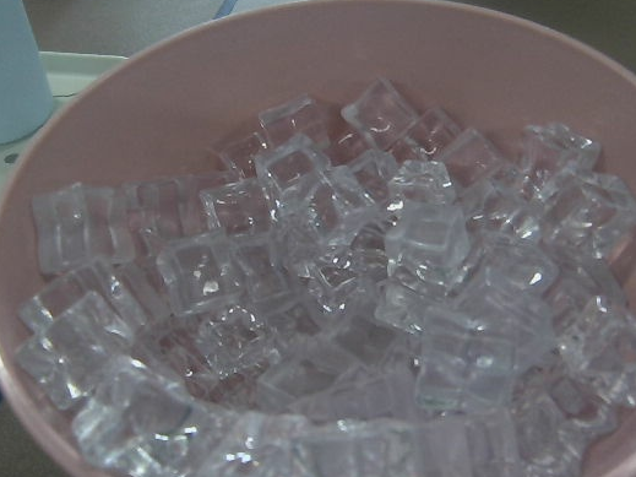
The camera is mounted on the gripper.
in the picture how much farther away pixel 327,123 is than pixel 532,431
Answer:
4.4 in
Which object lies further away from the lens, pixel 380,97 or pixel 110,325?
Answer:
pixel 380,97
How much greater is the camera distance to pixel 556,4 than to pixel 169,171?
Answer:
6.9 in
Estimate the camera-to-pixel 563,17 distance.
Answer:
15.3 in
